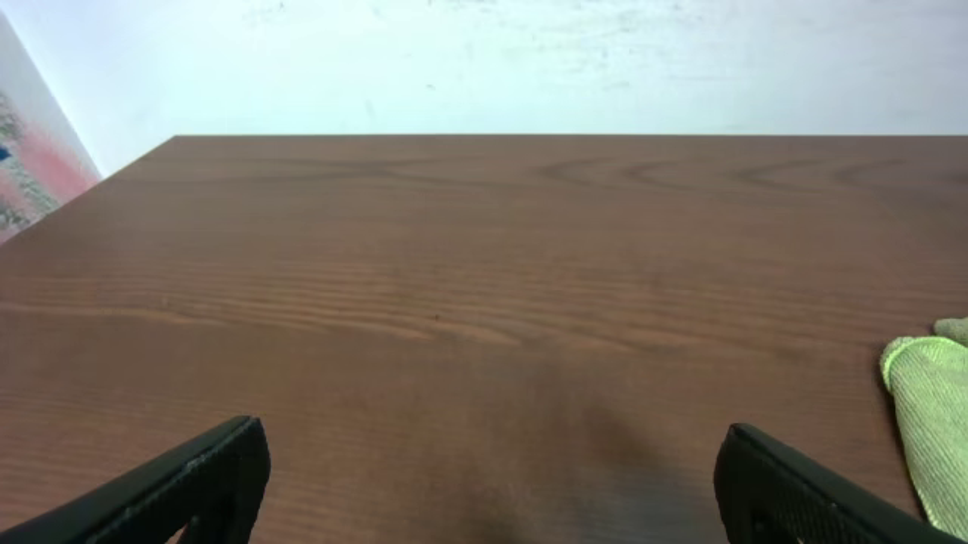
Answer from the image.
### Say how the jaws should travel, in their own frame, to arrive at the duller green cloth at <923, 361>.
9.7 in right, 3.7 in down, 6.0 in forward

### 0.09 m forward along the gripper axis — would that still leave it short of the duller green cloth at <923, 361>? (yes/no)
yes

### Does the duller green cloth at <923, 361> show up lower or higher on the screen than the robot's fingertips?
higher

